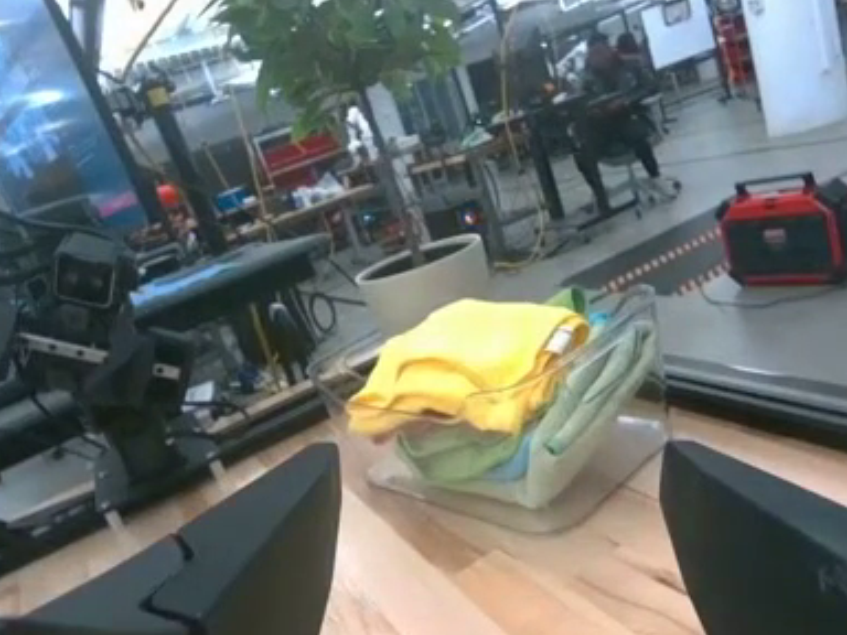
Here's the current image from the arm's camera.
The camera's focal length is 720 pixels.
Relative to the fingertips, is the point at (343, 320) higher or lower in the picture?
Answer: In the picture, the point at (343, 320) appears higher than the fingertips.
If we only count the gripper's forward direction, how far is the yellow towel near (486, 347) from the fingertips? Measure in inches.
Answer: Along the tool axis, the yellow towel near (486, 347) sits beyond the tool tip by 14.4 in.
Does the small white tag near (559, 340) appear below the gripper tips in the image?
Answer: No.
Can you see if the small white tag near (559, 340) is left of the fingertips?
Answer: no
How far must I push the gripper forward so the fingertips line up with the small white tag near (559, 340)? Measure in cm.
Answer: Looking down the gripper's axis, the fingertips are behind the small white tag near (559, 340) by 35.6 cm.
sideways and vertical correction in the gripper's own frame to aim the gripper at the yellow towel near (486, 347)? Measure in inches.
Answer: To center the yellow towel near (486, 347) on the tool axis, the gripper moves 1.0 in right and 4.8 in down.
